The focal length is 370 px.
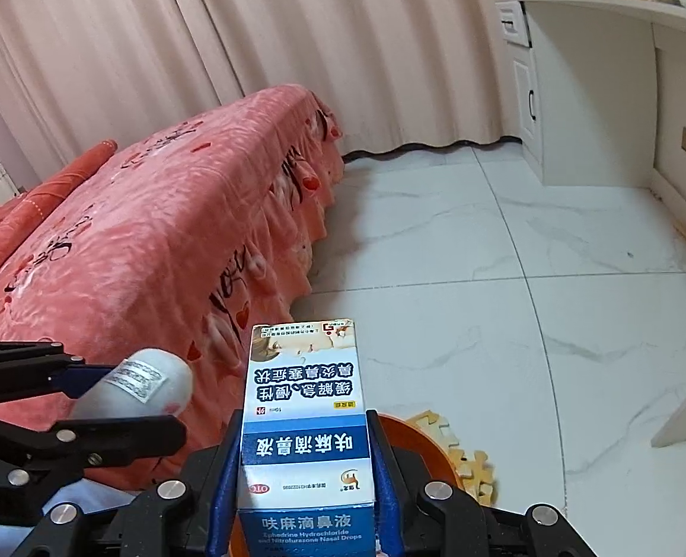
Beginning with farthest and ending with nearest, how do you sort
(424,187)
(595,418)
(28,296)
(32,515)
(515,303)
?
(424,187), (515,303), (595,418), (28,296), (32,515)

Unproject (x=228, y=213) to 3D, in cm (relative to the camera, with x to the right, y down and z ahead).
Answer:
(-20.8, -12.5, 64.9)

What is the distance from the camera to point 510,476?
552 millimetres

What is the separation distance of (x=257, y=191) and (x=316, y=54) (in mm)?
1051

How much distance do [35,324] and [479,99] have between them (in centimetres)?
171.9

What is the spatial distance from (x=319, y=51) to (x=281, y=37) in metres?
0.181

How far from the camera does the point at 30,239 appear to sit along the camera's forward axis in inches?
36.99

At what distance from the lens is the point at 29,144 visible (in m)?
1.691

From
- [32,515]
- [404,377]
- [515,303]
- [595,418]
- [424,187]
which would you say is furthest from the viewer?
[424,187]

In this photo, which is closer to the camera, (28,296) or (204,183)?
(28,296)

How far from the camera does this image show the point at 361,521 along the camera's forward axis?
0.271ft

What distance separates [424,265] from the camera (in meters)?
1.052

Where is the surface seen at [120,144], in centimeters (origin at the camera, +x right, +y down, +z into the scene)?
(-123.5, -82.7, 173.2)

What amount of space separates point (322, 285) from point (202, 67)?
122.0 cm

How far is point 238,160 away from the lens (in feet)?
2.339

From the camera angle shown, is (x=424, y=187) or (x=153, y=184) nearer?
(x=153, y=184)

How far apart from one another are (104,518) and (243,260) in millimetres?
641

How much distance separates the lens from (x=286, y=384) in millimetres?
113

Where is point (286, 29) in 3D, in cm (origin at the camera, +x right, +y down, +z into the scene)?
(-20.5, -110.4, 132.4)

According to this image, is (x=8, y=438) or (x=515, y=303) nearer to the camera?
(x=8, y=438)

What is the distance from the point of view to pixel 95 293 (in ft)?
1.281

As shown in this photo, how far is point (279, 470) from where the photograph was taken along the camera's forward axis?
9.0cm

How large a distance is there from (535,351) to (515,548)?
79.8 cm
